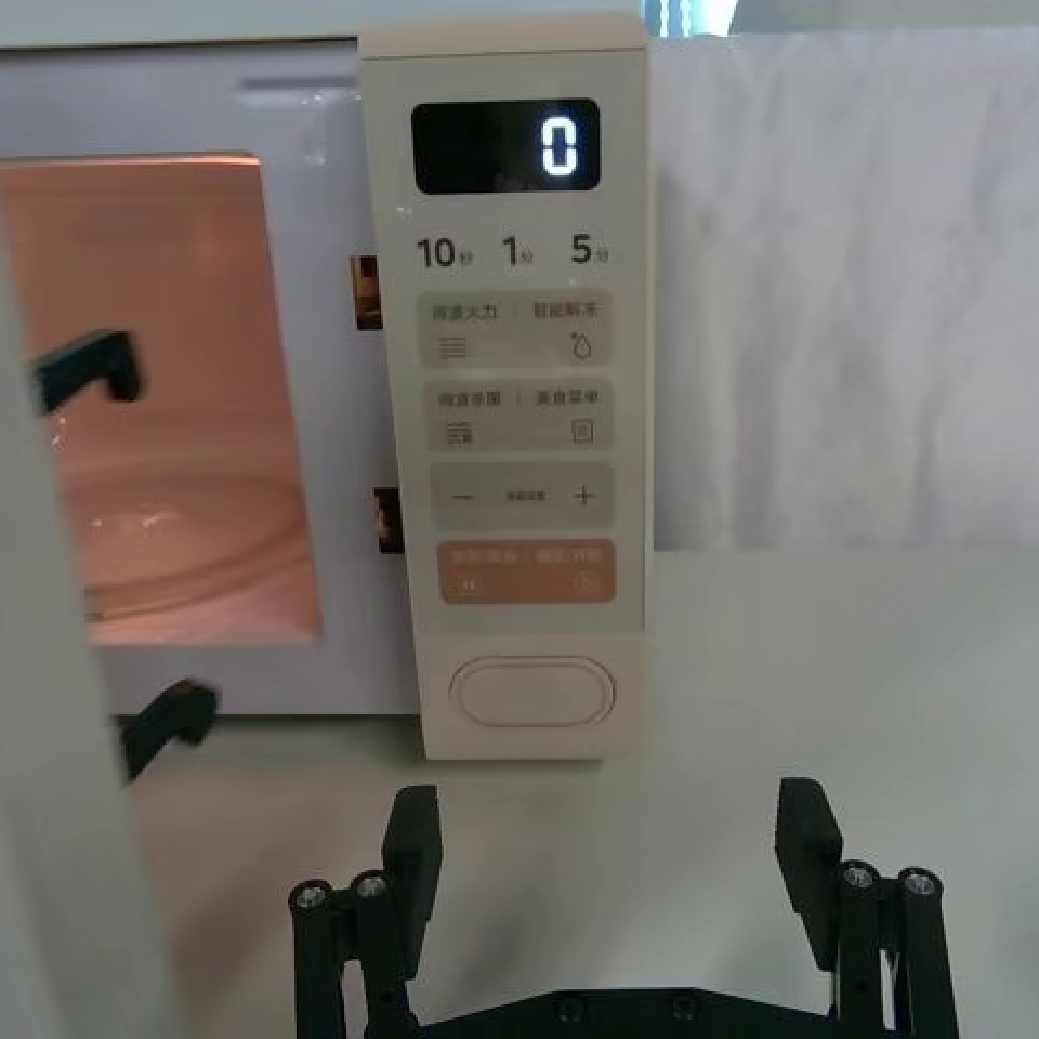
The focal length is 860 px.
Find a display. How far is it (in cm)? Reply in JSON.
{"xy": [475, 146], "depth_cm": 23.6}
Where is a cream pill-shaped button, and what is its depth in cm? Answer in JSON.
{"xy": [494, 691], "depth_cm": 29.7}
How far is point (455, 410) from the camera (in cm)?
26.2
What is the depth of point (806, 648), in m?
0.411
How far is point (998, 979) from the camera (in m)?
0.236
